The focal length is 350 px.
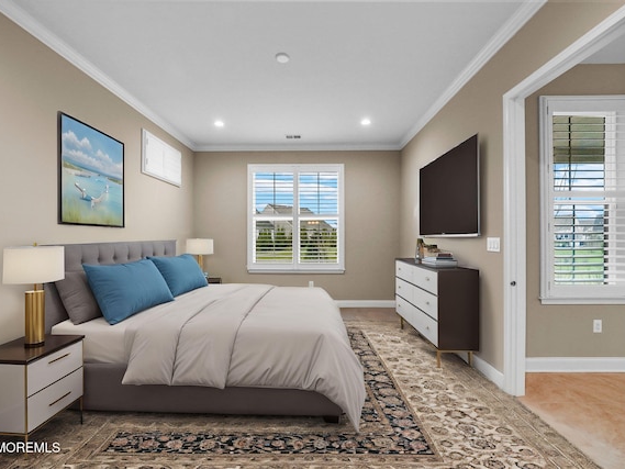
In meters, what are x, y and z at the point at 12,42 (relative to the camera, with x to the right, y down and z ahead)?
(-2.03, -1.30, 2.30)

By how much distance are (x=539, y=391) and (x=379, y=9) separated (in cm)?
305

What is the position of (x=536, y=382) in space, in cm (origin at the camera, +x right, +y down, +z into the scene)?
(182, 120, 291)

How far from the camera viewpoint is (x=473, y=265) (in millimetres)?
3292

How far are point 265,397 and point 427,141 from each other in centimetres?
366

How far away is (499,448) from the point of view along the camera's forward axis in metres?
2.02

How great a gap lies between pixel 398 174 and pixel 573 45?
3.89m

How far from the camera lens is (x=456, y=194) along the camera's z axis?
3540 mm

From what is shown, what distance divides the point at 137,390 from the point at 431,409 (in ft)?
6.55

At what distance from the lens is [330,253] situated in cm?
595

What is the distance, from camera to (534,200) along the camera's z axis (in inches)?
120

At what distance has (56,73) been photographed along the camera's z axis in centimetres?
271

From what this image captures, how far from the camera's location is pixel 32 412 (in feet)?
6.09

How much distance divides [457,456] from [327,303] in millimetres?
1513

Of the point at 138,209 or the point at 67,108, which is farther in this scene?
the point at 138,209

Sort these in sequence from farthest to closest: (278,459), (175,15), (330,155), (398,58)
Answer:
1. (330,155)
2. (398,58)
3. (175,15)
4. (278,459)

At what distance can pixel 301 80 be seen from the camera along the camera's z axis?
3.43 m

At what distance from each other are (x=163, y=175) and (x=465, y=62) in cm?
369

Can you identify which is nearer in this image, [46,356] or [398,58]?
[46,356]

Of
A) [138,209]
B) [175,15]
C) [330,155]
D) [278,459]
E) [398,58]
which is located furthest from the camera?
[330,155]

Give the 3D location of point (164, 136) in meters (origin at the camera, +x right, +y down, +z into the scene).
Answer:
(-2.01, -1.32, 4.67)

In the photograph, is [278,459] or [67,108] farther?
[67,108]

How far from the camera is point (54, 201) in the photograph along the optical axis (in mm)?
2690
